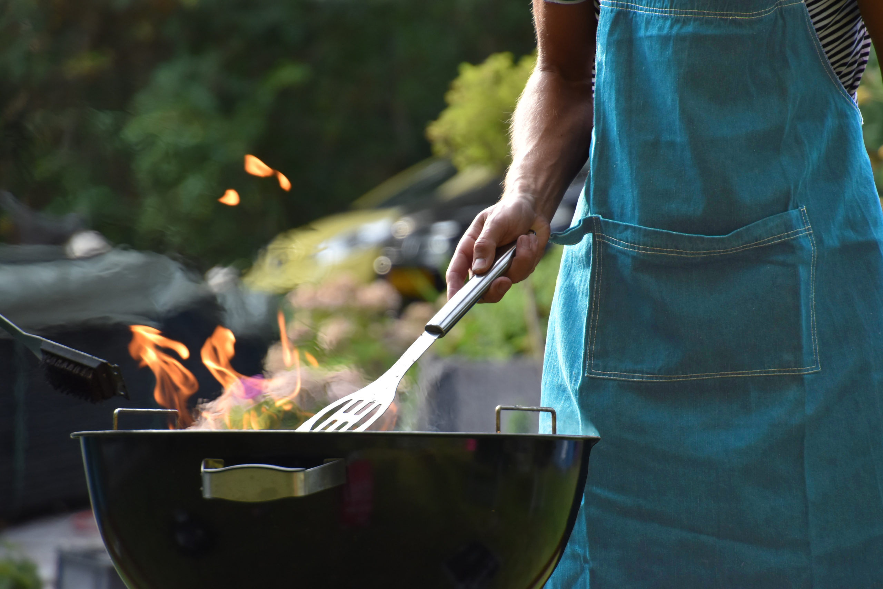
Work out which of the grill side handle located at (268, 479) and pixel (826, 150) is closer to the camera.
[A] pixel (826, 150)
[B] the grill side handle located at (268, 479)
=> B
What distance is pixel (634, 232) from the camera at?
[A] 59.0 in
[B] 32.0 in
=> A
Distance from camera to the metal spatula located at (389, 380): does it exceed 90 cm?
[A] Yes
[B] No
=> A
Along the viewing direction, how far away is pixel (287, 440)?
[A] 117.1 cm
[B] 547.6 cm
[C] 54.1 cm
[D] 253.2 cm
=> A
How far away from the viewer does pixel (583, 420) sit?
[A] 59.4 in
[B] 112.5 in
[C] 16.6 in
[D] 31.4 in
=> A
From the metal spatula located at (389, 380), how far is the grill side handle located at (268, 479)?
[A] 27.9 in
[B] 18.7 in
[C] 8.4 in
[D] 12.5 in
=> C
